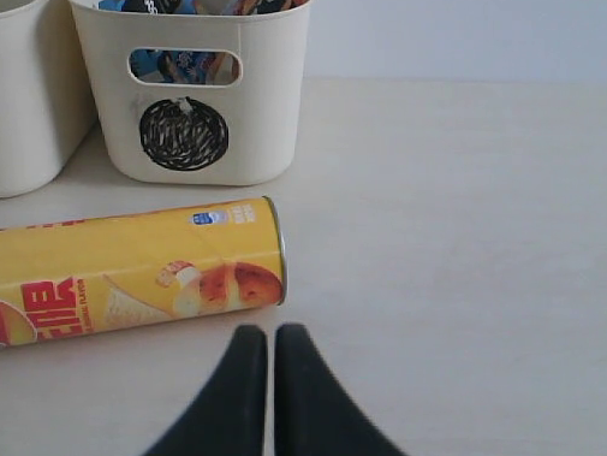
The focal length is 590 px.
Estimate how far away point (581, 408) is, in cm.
31.7
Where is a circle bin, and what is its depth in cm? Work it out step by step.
Location: (250, 114)
Opposite edges: (87, 64), (303, 64)
Size in pixels = 303 - 87 = 216 px
Physical size ~ 15.7 cm
Depth = focal length * physical size / size in pixels = 590 * 15.7 / 216 = 42.9 cm
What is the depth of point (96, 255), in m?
0.32
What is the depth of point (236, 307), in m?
0.35
